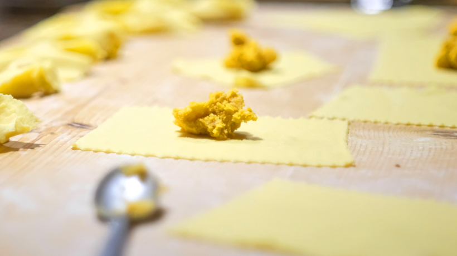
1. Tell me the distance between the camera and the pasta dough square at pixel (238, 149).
231 mm
